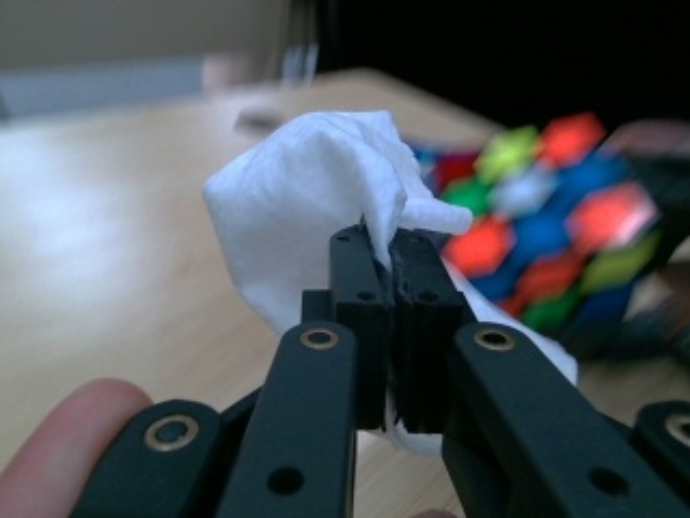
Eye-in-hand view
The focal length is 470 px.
Tell me how far it is between the wipe near <313, 206> and the cube near <540, 216>.
A: 8.7 cm
B: 36.4 cm
C: 17.7 cm
Answer: A
the depth at the wipe near <313, 206>?
A: 2.3 cm
B: 12.4 cm
C: 4.0 cm
D: 7.0 cm
Answer: B
Is the separation between the point at <296, 275> and the camera under 10 cm?
A: No
B: Yes
Answer: A
8.2 cm — is the cube near <540, 216> closer than that to the camera?
A: No
B: Yes
Answer: A
How far from the camera would you say the point at <619, 262> is?
A: 16.3 cm
B: 7.7 cm
C: 23.7 cm
D: 11.2 cm
Answer: A
